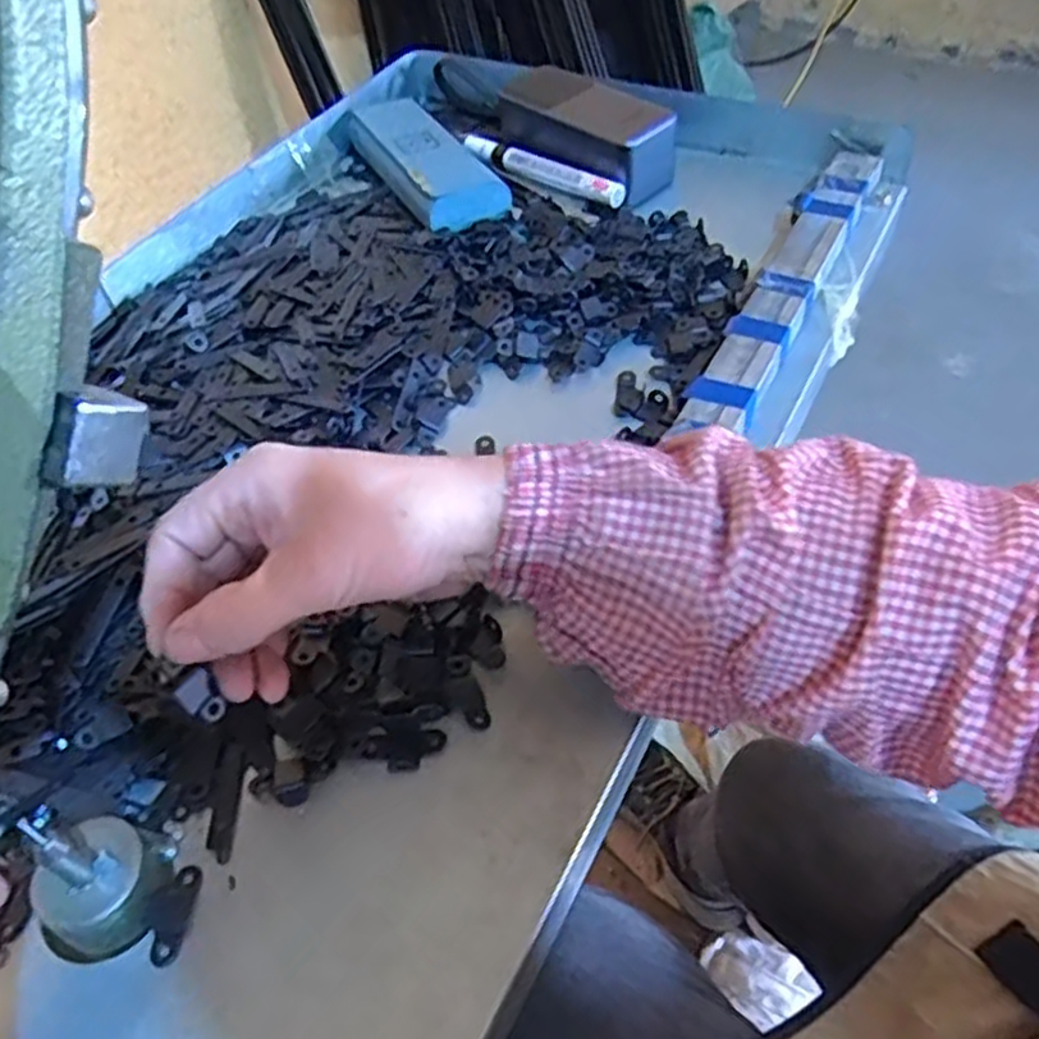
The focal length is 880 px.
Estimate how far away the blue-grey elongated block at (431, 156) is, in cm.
62.4
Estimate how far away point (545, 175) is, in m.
0.616
